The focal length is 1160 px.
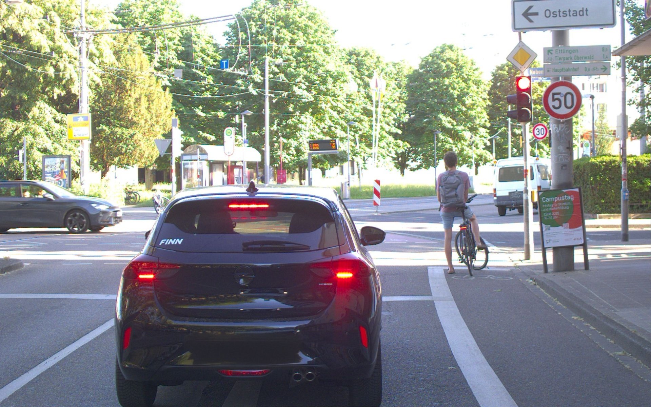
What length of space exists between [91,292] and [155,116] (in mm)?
49078

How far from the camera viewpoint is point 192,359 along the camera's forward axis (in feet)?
22.7

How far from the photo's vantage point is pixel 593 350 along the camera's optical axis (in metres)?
10.2

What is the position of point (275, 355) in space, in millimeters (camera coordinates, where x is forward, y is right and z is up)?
(6904, -284, -925)

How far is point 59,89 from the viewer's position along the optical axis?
5975 centimetres

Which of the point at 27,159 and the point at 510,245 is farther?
the point at 27,159

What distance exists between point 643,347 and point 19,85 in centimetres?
5291

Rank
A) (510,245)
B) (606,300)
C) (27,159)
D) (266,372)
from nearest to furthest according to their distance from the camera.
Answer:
(266,372)
(606,300)
(510,245)
(27,159)

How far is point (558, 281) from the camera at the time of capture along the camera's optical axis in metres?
15.8

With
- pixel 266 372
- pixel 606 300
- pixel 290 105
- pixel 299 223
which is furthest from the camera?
pixel 290 105

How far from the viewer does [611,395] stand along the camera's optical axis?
8148 millimetres

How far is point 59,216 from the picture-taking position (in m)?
30.7

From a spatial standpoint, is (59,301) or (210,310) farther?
(59,301)

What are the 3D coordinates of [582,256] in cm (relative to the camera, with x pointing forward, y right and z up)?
(2127, 474, -105)

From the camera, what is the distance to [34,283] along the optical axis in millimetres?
16235

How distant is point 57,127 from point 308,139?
19786 millimetres

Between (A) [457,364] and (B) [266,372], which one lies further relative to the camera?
(A) [457,364]

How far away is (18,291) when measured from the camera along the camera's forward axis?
15.1 metres

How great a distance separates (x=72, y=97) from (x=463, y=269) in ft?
167

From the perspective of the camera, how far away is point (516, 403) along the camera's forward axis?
25.7 feet

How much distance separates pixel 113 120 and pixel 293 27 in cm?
1607

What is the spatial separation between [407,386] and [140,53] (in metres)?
57.1

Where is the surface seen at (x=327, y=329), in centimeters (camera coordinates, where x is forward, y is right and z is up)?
(695, 2, -77)
